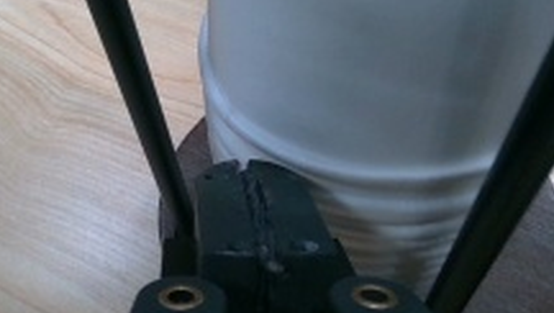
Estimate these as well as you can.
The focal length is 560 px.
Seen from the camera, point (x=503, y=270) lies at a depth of 0.15 m.
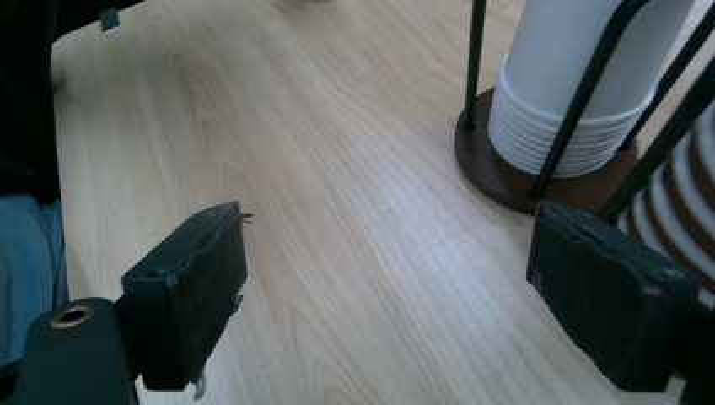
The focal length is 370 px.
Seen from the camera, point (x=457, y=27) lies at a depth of 0.32 m.
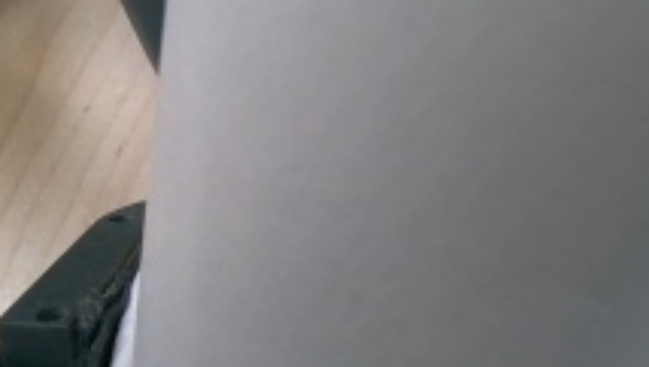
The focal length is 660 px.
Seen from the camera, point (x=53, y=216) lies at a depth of 0.19 m.
